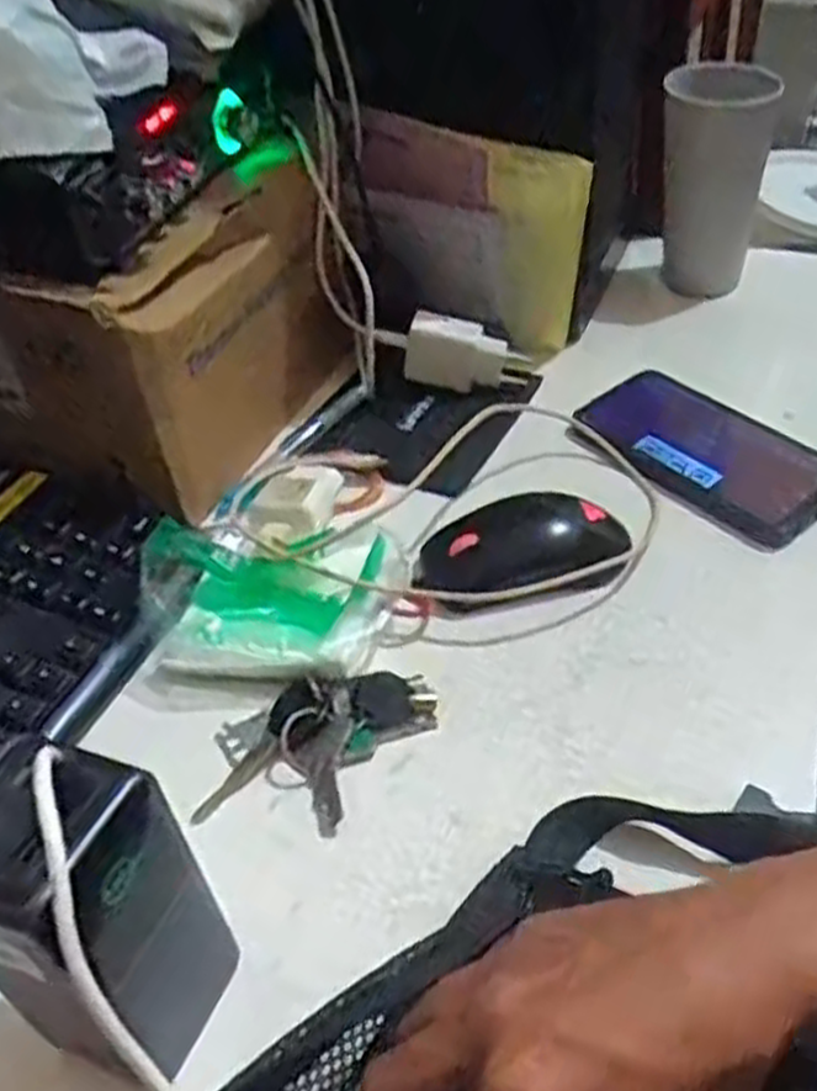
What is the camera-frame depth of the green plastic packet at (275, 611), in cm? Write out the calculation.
Edges: (141, 571), (407, 580)
Real size across the line of sight ≈ 13.1 cm
Size in the image = √((407 − 141)² + (580 − 571)²) = 266 px
Focal length ≈ 950 px
Distance from the camera = focal length × real size ÷ size in the image = 950 × 13.1 ÷ 266 = 46.8 cm
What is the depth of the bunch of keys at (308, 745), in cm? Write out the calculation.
Edges: (191, 823), (436, 695)
Real size across the line of sight ≈ 12.5 cm
Size in the image = √((436 − 191)² + (823 − 695)²) = 276 px
Distance from the camera = focal length × real size ÷ size in the image = 950 × 12.5 ÷ 276 = 43.0 cm
